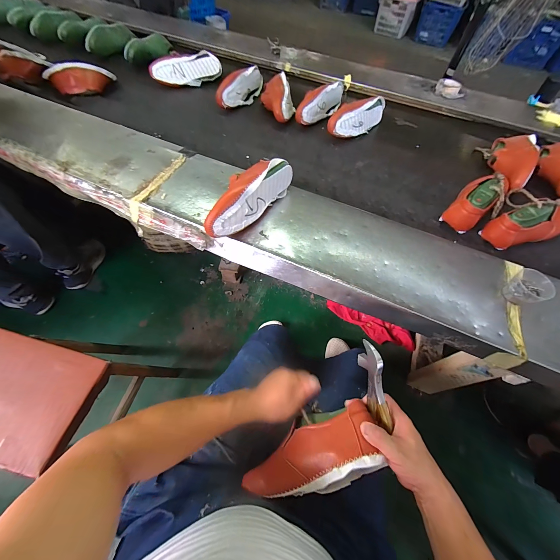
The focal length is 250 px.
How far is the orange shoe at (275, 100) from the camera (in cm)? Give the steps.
Opposite edges: (270, 79), (287, 122)
True size across the line of sight ≈ 16.0 cm
Size in the image = √((287 − 270)² + (122 − 79)²) = 46 px
Distance = focal length × true size ÷ size in the image = 250 × 16.0 ÷ 46 = 87.0 cm
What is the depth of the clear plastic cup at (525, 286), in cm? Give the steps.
Opposite edges: (501, 290), (556, 290)
True size across the line of sight ≈ 10.3 cm
Size in the image = 556 − 501 = 55 px
Distance = focal length × true size ÷ size in the image = 250 × 10.3 ÷ 55 = 46.8 cm
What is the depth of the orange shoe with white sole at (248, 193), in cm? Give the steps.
Opposite edges: (205, 232), (287, 161)
True size across the line of sight ≈ 23.6 cm
Size in the image = √((287 − 205)² + (232 − 161)²) = 108 px
Distance = focal length × true size ÷ size in the image = 250 × 23.6 ÷ 108 = 54.6 cm
